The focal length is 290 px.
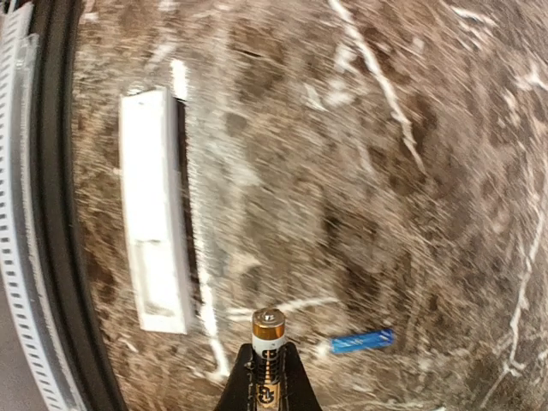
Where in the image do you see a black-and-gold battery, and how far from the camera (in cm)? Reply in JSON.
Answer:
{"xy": [268, 336], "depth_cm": 8.1}

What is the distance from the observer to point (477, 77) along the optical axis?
0.510 feet

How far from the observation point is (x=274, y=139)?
0.569ft

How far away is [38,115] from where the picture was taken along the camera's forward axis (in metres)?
0.192

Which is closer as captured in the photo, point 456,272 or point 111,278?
point 456,272

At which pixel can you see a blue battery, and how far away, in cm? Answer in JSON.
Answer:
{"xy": [363, 341], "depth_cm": 16.9}

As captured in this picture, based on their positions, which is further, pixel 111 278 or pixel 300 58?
pixel 111 278

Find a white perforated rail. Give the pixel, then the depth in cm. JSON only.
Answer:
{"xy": [21, 257], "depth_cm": 19.8}

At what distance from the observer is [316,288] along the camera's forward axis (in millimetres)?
176

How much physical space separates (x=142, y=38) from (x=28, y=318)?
268 mm

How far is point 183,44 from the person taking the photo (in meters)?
0.176

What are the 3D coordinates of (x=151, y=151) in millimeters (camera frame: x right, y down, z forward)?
(-66, -32, 159)

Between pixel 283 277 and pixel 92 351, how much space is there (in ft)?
0.586

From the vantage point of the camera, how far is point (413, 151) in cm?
16.4

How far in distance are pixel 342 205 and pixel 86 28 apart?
0.247 metres

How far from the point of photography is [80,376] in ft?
0.662

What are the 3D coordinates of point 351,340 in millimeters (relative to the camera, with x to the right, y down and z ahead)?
(55, 86, 170)

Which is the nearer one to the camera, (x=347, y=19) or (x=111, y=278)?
(x=347, y=19)

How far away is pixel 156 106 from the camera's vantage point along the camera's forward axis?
158 mm

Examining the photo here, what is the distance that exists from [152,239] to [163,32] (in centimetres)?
14.5
